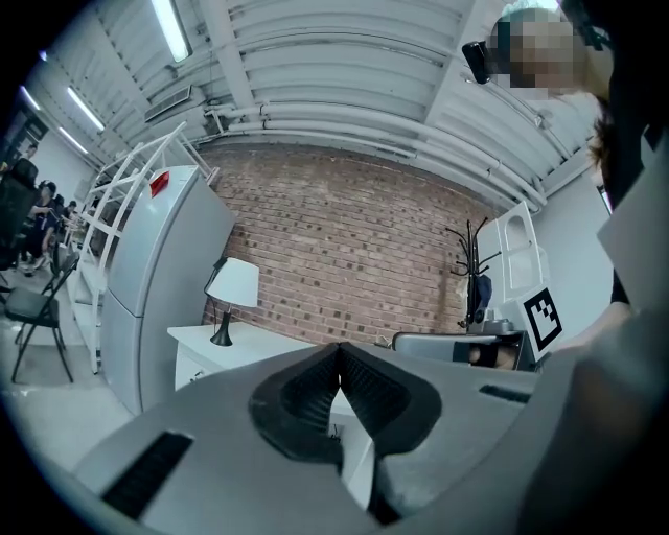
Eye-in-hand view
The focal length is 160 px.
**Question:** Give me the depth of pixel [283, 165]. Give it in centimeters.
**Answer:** Approximately 137.5 centimeters.

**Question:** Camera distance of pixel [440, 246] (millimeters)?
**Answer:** It's 1199 millimeters away.

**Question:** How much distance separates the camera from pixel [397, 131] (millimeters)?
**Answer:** Around 1280 millimeters.

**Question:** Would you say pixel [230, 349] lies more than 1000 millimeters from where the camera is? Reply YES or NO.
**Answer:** NO.

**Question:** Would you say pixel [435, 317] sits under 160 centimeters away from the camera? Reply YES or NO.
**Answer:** YES.

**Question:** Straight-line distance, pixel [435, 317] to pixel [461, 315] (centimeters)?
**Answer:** Around 26.5 centimeters, point to point.

